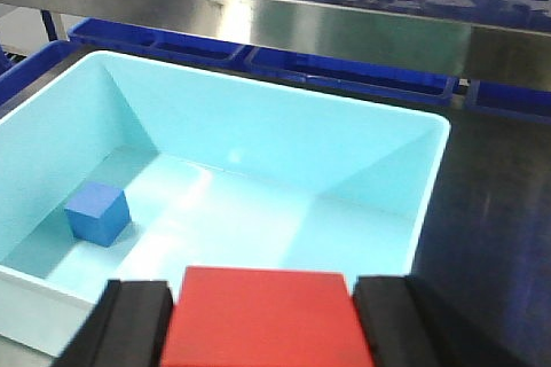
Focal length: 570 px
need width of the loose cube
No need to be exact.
5 centimetres
